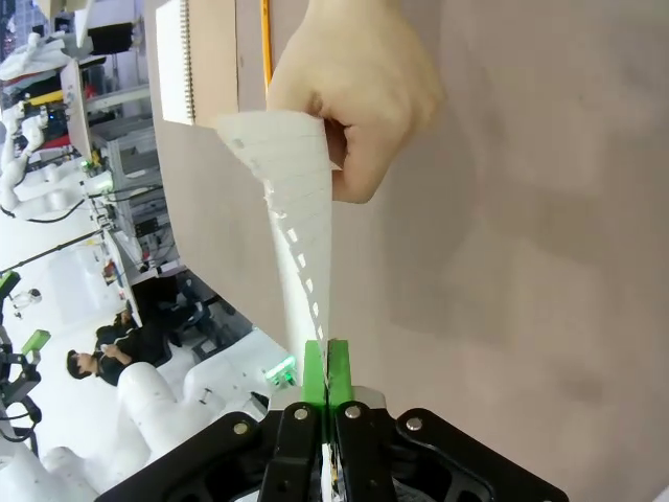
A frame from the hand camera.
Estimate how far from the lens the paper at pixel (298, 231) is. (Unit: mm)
Looks like 135 millimeters.

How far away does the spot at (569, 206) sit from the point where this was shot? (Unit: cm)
About 19.9 centimeters from the camera.

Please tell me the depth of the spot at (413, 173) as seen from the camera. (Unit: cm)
The camera is 28.0 centimeters from the spot at (413, 173).

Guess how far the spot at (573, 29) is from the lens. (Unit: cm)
Close to 15.3 centimeters.

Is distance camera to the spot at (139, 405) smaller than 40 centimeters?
No.

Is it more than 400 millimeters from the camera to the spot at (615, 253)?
No.

